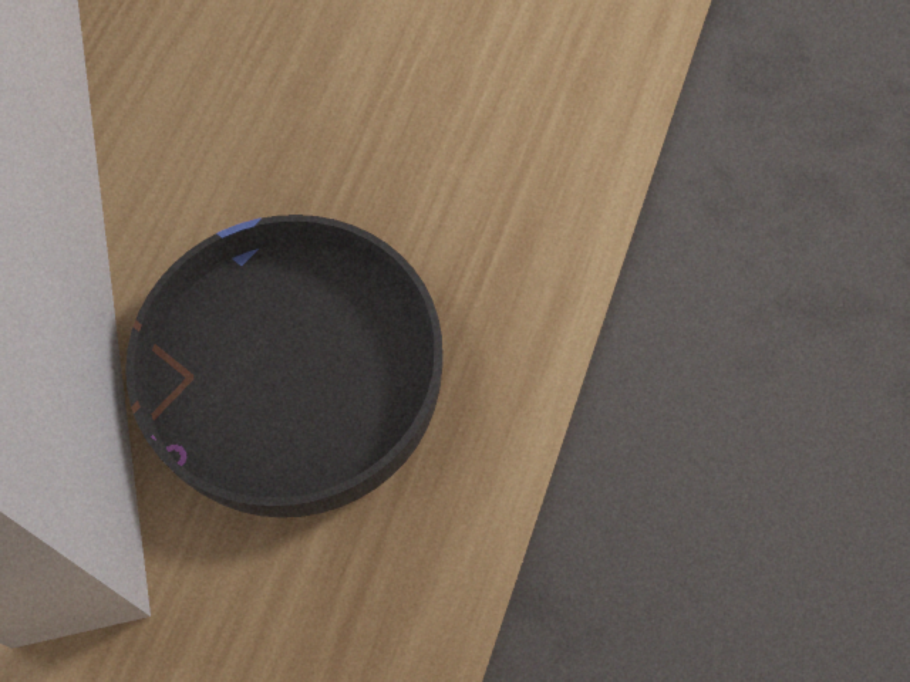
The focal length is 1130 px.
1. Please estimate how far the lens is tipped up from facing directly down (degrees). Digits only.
24
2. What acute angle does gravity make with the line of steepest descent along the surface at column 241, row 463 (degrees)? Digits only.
90
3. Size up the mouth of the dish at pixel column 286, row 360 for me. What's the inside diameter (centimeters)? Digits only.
7.2
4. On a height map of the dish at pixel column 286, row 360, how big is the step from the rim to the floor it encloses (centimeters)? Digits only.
1.1
